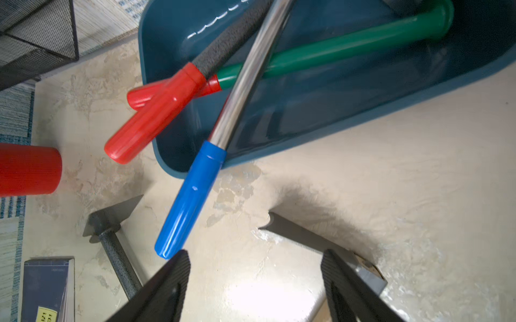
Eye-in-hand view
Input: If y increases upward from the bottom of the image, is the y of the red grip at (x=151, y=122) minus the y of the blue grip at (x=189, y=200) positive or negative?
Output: Positive
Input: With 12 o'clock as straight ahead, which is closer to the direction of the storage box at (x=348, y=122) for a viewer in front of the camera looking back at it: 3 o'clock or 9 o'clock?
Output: 9 o'clock
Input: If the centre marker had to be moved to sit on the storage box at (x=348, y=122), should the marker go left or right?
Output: Right
